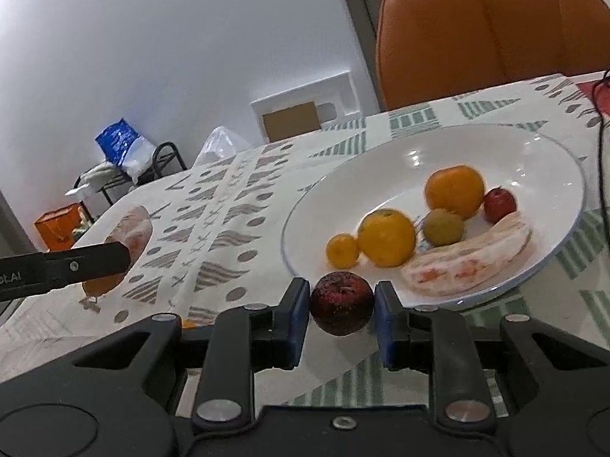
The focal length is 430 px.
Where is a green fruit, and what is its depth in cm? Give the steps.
Position in the image: (443, 227)
Edges: (421, 227), (464, 227)
Span in pixels = 464 − 421 = 43 px
True span ≈ 2.8 cm
Depth = focal length × true span / span in pixels = 430 × 2.8 / 43 = 28.0 cm
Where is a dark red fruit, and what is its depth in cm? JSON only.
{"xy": [341, 302], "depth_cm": 12.3}
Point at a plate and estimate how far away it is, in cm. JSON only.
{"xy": [316, 204], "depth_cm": 33.0}
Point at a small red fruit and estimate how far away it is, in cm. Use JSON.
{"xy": [499, 204], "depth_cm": 27.2}
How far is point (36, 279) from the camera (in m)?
0.15
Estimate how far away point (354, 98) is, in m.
1.76
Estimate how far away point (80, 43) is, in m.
1.76
